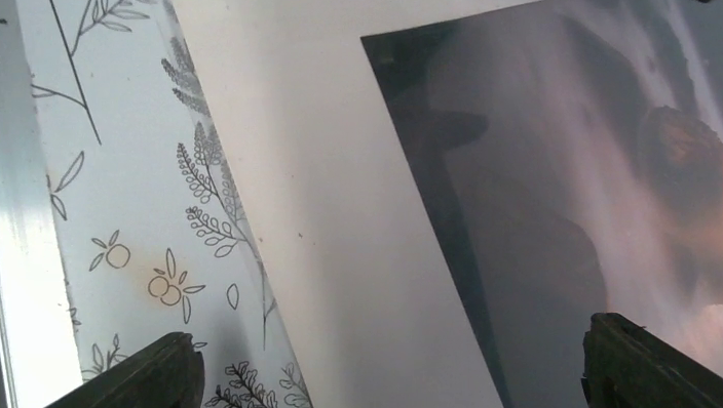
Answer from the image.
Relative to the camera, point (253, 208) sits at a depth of 12 cm.
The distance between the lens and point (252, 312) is 12 cm.
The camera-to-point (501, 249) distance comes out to 14 cm.
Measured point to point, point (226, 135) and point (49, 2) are 6 cm apart.
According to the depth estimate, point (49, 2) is 12 cm from the camera.
